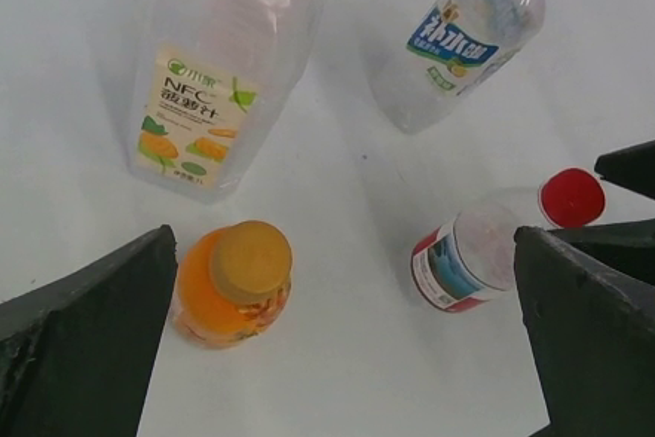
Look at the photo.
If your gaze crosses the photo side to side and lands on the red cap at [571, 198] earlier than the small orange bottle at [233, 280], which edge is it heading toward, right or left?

left

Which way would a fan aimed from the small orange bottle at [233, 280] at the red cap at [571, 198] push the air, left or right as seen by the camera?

right

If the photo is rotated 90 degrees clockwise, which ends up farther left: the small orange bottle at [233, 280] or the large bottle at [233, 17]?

the small orange bottle

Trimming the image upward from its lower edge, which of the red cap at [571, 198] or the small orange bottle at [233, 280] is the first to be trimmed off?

the small orange bottle

